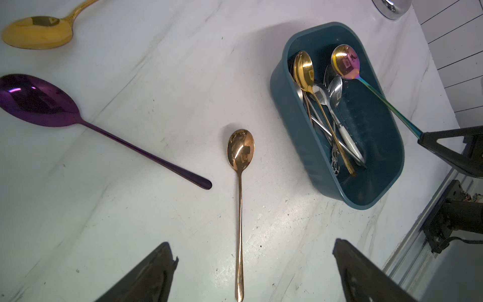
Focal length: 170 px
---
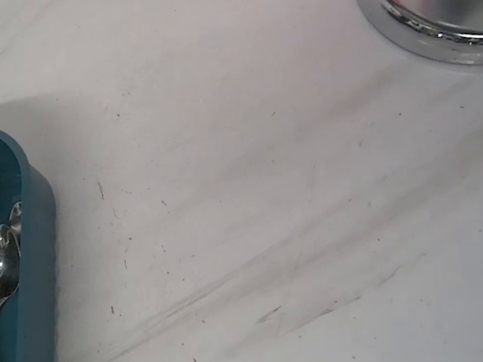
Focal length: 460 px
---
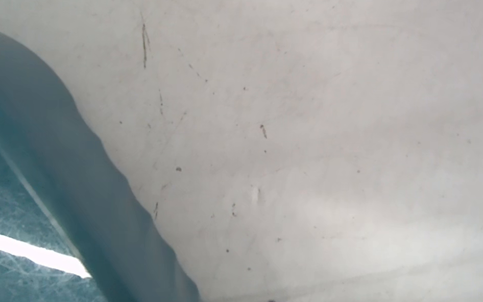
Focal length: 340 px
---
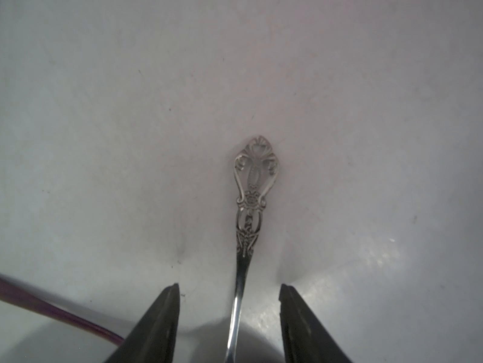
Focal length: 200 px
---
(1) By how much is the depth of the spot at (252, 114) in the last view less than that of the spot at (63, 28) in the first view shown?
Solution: 80 mm.
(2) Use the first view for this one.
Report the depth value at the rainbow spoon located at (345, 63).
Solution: Approximately 256 mm.
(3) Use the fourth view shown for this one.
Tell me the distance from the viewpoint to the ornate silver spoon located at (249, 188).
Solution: Approximately 99 mm.
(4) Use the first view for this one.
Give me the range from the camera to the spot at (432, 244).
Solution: Approximately 384 mm.
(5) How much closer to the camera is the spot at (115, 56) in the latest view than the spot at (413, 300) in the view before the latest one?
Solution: 60 mm.
